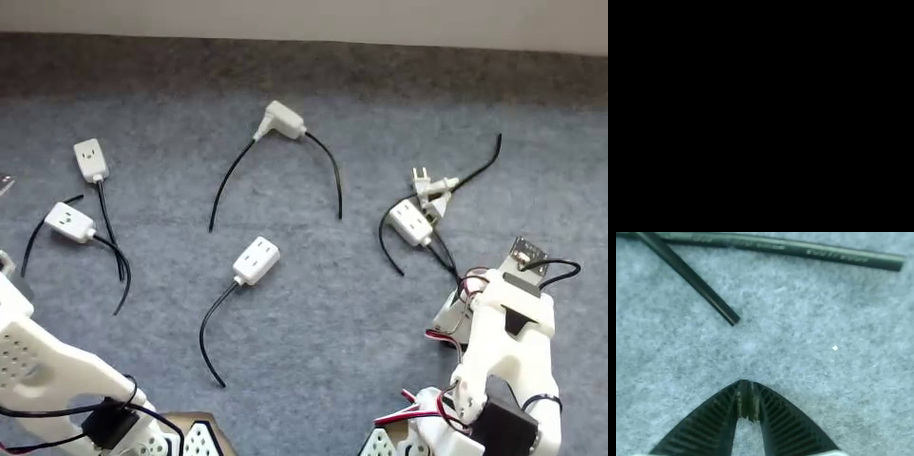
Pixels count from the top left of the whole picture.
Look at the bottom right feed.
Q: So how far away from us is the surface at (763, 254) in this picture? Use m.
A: About 0.088 m from the camera.
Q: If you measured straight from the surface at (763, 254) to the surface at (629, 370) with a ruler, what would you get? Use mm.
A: Best guess: 82 mm.
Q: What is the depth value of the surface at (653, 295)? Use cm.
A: Roughly 9.7 cm from the viewpoint.
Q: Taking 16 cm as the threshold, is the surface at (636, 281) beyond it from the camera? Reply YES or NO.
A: NO.
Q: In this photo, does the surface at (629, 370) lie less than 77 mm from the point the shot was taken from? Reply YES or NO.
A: NO.
